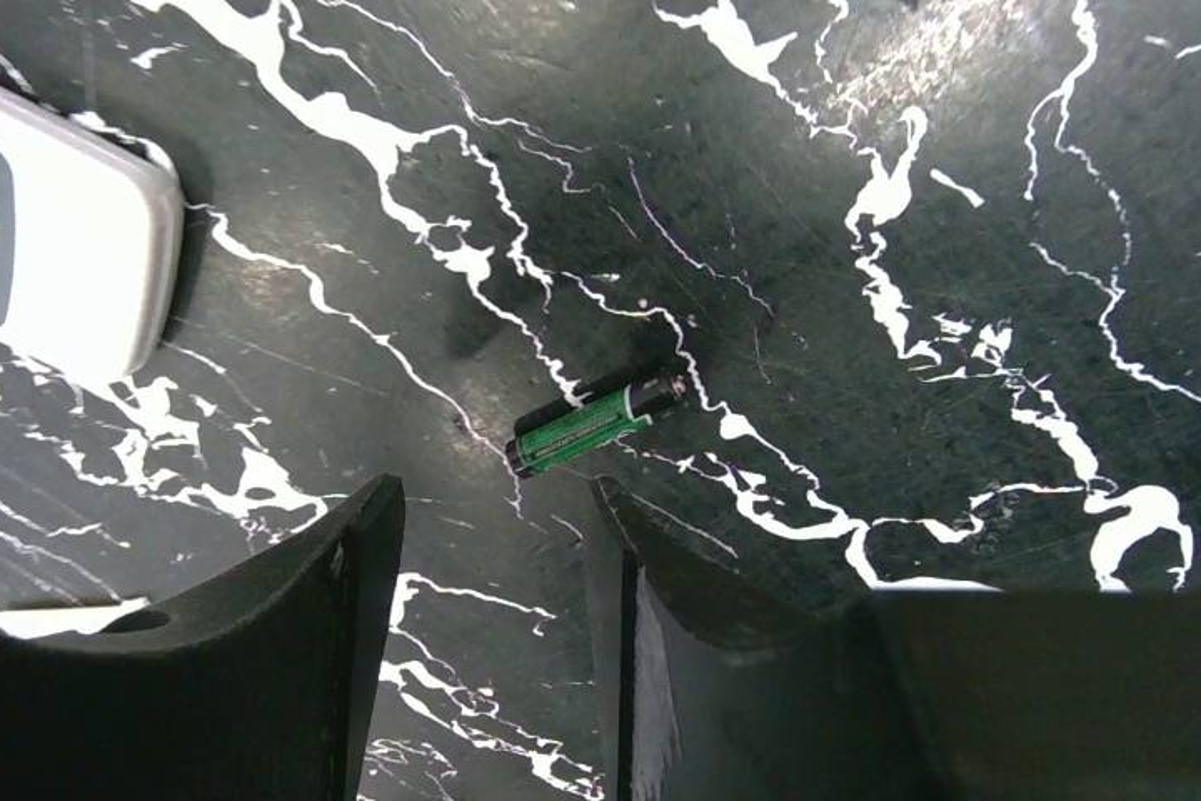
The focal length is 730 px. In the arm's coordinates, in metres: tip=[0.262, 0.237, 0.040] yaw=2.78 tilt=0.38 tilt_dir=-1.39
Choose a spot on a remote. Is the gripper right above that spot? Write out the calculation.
Remote: at (2, 217)
Where the gripper would land: (515, 421)
Error right in the picture ≈ -0.102 m
Error up in the picture ≈ 0.049 m
Picture right, in the arm's axes = (cos(yaw), sin(yaw)) = (cos(2.78), sin(2.78)) = (-0.935, 0.354)
Picture up, in the arm's axes = (-sin(yaw), cos(yaw)) = (-0.354, -0.935)
Move = error right × picture right + error up × picture up = -0.102 × (-0.935, 0.354) + 0.049 × (-0.354, -0.935) = (0.078, -0.082) m
Target = tip + move = (0.262, 0.237) + (0.078, -0.082) = (0.340, 0.155) m
Distance to move = √(0.078² + (-0.082)²) = 0.113 m
Lined up (within 0.02 m)? 0.113 ≥ 0.02, so no
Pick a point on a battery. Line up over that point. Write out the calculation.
Battery: at (626, 409)
Where the gripper would land: (515, 421)
Error right in the picture ≈ 0.026 m
Error up in the picture ≈ 0.009 m
Picture right, in the arm's axes = (cos(yaw), sin(yaw)) = (cos(2.78), sin(2.78)) = (-0.935, 0.354)
Picture up, in the arm's axes = (-sin(yaw), cos(yaw)) = (-0.354, -0.935)
Move = error right × picture right + error up × picture up = 0.026 × (-0.935, 0.354) + 0.009 × (-0.354, -0.935) = (-0.027, 0.001) m
Target = tip + move = (0.262, 0.237) + (-0.027, 0.001) = (0.235, 0.238) m
Distance to move = √((-0.027)² + 0.001²) = 0.027 m
Lined up already (within 0.02 m)? 0.027 ≥ 0.02, so no
